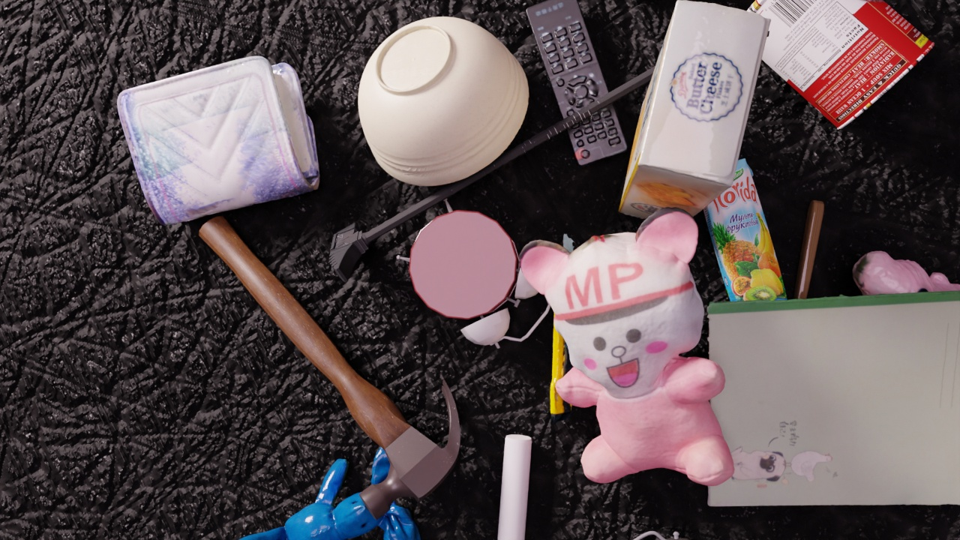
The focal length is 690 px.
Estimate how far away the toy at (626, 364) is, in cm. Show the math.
Edge pixels: (649, 217), (717, 485)
Physical size ≈ 21.4 cm
Size in pixels = √((717 − 649)² + (485 − 217)²) = 276 px
Distance = focal length × physical size ÷ size in pixels = 690 × 21.4 ÷ 276 = 53.5 cm
